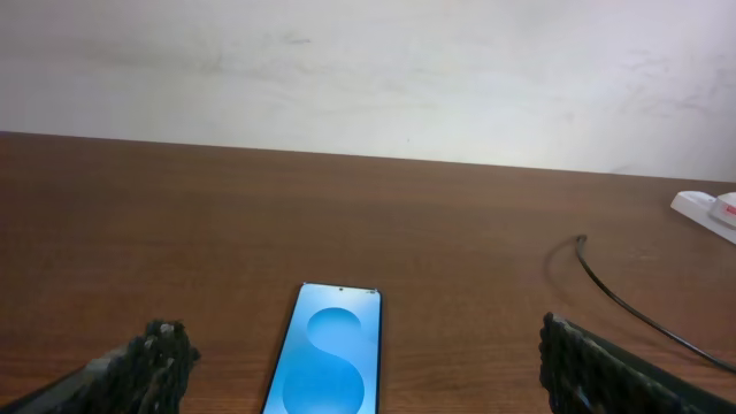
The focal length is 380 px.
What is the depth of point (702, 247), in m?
0.486
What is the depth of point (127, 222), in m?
0.400
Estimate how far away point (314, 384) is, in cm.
26.4
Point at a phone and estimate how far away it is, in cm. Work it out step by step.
Position in the image: (328, 366)
Endpoints: (281, 348), (380, 352)
Size in pixels = √((380 − 281)² + (352 − 348)²) = 99 px
Actual size ≈ 7.6 cm
Depth = focal length × actual size / size in pixels = 380 × 7.6 / 99 = 29.2 cm
